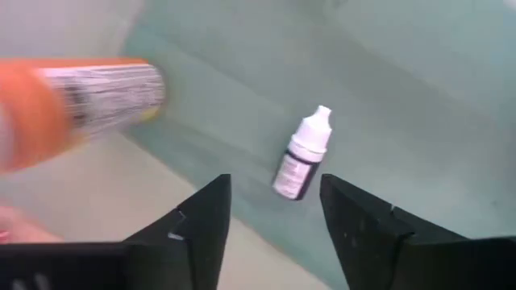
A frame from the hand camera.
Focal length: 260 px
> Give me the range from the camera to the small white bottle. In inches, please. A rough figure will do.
5 inches
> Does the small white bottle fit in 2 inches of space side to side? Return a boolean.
true
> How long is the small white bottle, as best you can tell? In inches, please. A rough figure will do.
2 inches
